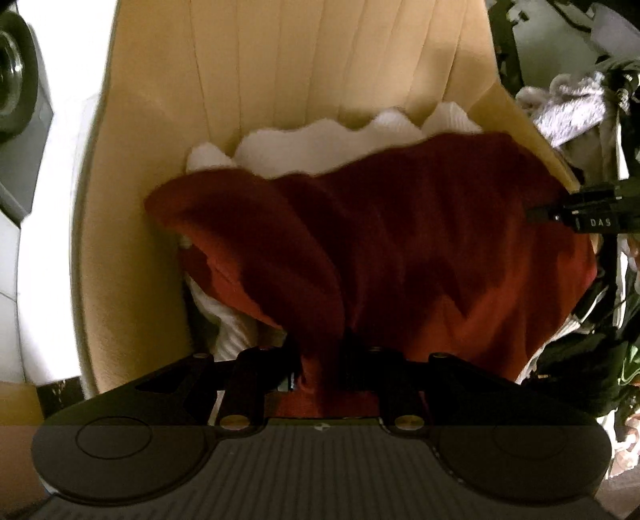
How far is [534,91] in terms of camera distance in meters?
0.351

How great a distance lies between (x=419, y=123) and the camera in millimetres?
345

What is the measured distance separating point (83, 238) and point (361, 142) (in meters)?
0.268

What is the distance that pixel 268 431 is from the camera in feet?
0.187

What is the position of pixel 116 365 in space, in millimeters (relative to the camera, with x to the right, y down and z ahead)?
(-91, 43, 104)

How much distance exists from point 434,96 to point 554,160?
0.569 feet

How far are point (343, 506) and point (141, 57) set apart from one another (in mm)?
291

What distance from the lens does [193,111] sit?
0.233 meters

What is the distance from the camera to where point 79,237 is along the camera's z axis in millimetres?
110

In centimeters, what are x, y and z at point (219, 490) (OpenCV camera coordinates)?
(-1.8, 3.9, 3.9)

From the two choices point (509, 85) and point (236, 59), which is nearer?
point (236, 59)

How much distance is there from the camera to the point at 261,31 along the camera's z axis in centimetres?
20.9

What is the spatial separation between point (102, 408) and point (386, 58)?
1.232 ft

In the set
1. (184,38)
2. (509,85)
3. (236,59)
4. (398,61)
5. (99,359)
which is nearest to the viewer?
(99,359)

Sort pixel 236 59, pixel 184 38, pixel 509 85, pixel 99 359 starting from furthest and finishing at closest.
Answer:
pixel 509 85 > pixel 236 59 > pixel 184 38 > pixel 99 359

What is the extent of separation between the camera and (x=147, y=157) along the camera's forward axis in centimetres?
16.9

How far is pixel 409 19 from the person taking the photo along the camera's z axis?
23.8cm

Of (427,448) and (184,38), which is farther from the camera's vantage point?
(184,38)

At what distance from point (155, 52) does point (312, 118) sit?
19.1 cm

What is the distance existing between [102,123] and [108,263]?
4.06 inches

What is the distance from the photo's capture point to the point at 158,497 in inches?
1.35

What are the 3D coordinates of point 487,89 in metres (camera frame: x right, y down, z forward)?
(0.220, -0.237, 0.303)

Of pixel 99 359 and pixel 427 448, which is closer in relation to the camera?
pixel 427 448
